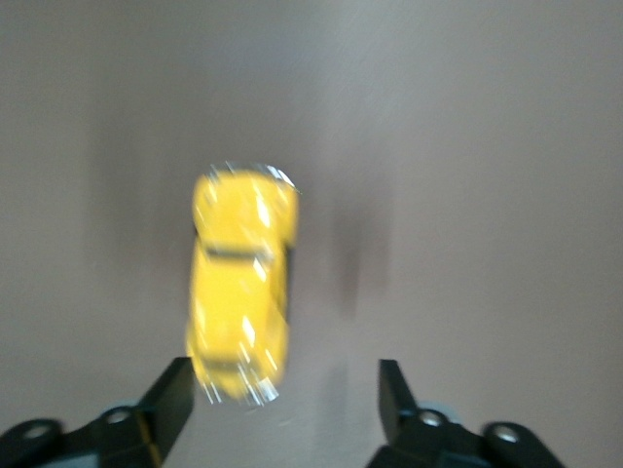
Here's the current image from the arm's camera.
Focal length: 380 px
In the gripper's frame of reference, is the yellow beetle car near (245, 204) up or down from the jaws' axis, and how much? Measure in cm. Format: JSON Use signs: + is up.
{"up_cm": 7.3}

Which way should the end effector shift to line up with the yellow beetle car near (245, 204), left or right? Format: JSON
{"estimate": "left"}

